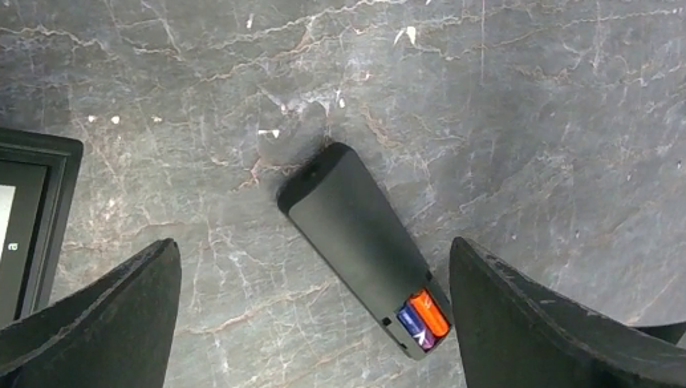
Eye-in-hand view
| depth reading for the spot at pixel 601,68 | 0.331 m |
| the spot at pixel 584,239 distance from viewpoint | 0.401 m |
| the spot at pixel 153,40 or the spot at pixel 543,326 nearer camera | the spot at pixel 543,326 |
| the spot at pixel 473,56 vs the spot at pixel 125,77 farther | the spot at pixel 473,56 |
